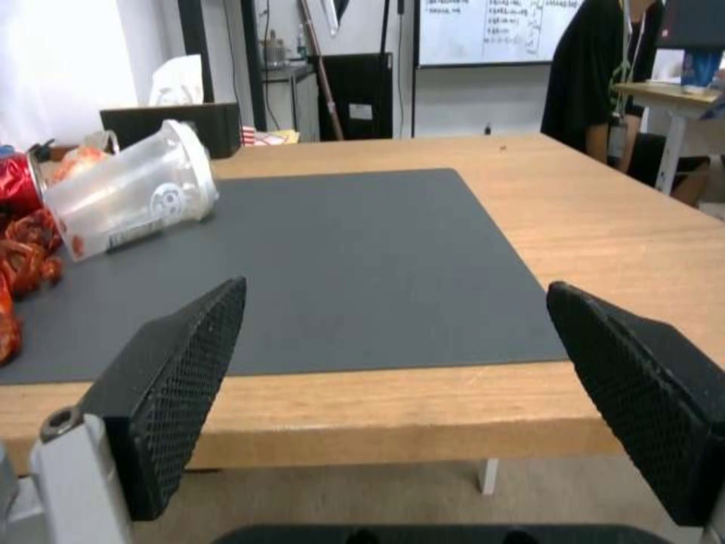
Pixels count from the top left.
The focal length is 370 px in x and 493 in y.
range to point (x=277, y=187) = 520 mm.
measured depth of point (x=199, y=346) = 89 mm.
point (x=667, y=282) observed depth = 308 mm.
